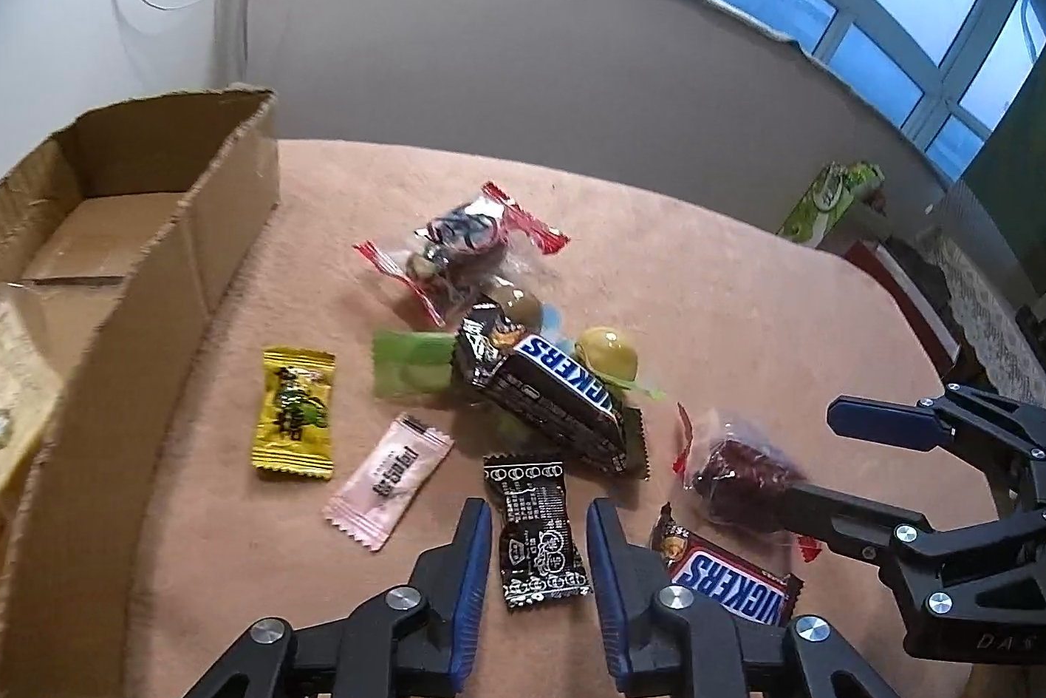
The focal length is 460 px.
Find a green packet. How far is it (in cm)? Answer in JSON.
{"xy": [410, 362], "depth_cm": 16.0}
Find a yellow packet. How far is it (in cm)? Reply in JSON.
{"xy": [291, 439], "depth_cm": 13.6}
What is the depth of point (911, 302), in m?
0.62
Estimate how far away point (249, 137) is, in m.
0.13
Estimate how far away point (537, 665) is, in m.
0.12
